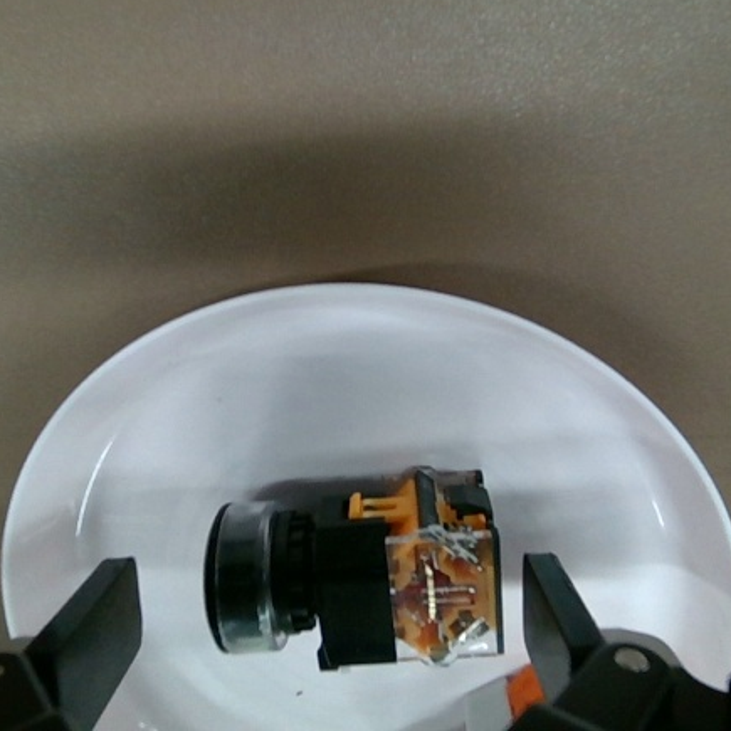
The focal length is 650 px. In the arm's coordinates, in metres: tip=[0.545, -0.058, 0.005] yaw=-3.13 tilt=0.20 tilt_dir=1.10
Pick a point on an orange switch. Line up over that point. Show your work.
Orange switch: pixel (355, 580)
Spot straight below the gripper: (330, 566)
Error right in the picture ~ 0.009 m
Error up in the picture ~ 0.010 m, after correcting for the viewing angle (in raw pixels, the point is below the landing spot)
Picture right, in the arm's axes = (cos(yaw), sin(yaw)) = (cos(-3.13), sin(-3.13)) = (-1.000, -0.012)
Picture up, in the arm's axes = (-sin(yaw), cos(yaw)) = (0.012, -1.000)
Move = error right * picture right + error up * picture up = 0.009 * (-1.000, -0.012) + 0.010 * (0.012, -1.000) = (-0.009, -0.010) m
Target = tip + move = (0.545, -0.058) + (-0.009, -0.010) = (0.536, -0.068) m
Distance to move = sqrt((-0.009)**2 + (-0.010)**2) = 0.013 m
Already lined up (within 0.02 m)? 0.013 < 0.02, so yes
